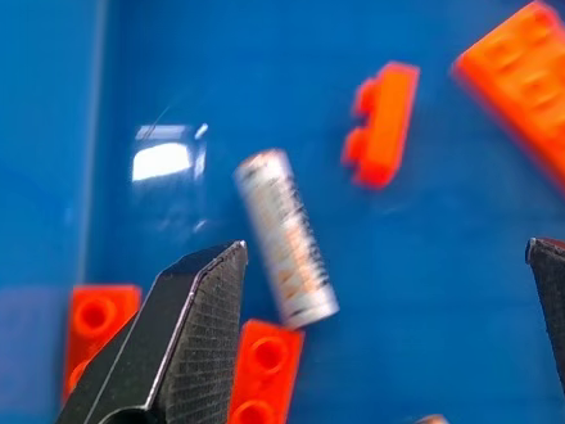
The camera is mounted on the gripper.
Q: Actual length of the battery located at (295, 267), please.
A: roughly 45 millimeters
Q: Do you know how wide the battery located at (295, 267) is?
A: roughly 13 millimeters
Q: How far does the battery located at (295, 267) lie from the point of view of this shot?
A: roughly 127 millimeters
